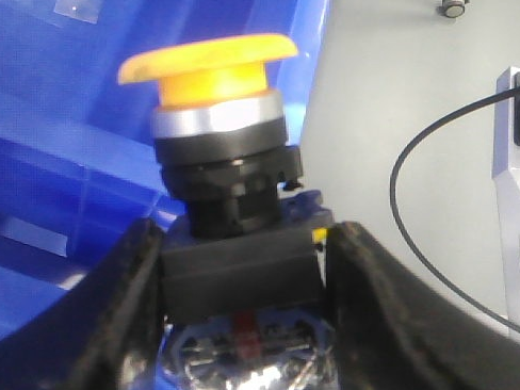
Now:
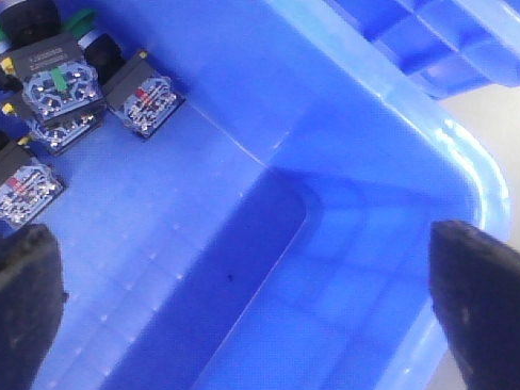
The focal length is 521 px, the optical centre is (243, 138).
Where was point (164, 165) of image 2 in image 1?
out of view
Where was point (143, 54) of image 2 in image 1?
out of view
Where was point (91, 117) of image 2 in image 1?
out of view
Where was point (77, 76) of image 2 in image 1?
out of view
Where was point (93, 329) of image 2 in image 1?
out of view
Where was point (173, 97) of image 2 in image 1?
out of view
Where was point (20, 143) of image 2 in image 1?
out of view
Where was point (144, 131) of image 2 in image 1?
out of view
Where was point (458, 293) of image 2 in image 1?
on the gripper
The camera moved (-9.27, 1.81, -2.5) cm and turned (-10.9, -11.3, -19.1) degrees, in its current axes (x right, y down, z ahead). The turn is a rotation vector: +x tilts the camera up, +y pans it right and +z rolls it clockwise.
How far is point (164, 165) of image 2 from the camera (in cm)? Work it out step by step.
Same point in image 1: out of view, so can't triangulate
Depth by eye ≈ 32.4 cm
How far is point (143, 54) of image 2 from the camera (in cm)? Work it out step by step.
Same point in image 1: out of view, so can't triangulate
Depth by eye ≈ 30.4 cm
